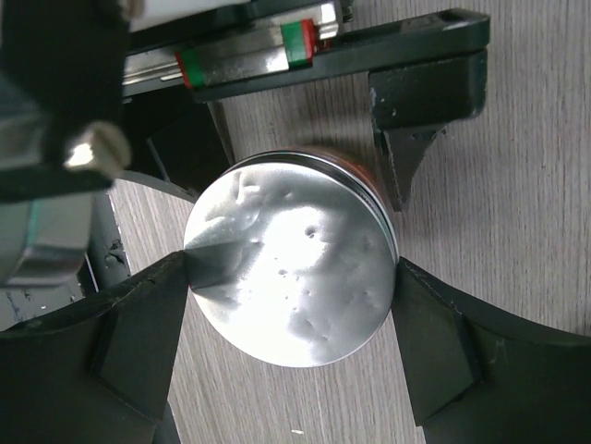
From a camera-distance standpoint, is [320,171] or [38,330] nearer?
[38,330]

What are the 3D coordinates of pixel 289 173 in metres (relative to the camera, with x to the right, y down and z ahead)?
(-0.002, -0.016, 0.122)

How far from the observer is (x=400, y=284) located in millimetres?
125

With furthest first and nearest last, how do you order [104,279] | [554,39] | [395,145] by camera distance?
[104,279]
[554,39]
[395,145]

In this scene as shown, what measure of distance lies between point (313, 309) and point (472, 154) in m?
0.121

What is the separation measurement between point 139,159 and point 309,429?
21.9cm

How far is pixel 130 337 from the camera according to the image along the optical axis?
3.78 inches

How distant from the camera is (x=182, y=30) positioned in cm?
7.5

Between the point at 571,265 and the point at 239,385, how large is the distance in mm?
219

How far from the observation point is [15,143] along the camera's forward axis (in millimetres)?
38

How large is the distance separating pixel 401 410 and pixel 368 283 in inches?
6.26

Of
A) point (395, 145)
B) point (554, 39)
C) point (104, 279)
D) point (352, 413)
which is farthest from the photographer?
point (104, 279)

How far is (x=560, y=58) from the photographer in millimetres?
168

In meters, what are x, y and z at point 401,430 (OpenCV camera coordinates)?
(0.071, 0.141, 0.242)

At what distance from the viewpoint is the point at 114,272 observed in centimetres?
26.4

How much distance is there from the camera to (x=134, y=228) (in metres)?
0.233

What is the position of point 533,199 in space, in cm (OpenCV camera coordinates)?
(12.4, -1.2, 18.7)

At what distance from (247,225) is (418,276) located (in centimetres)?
6.1

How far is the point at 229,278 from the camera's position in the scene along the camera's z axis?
139 millimetres

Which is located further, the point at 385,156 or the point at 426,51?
the point at 385,156

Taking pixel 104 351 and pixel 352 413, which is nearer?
pixel 104 351

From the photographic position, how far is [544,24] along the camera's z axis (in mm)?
165

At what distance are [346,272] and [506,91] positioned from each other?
0.420ft
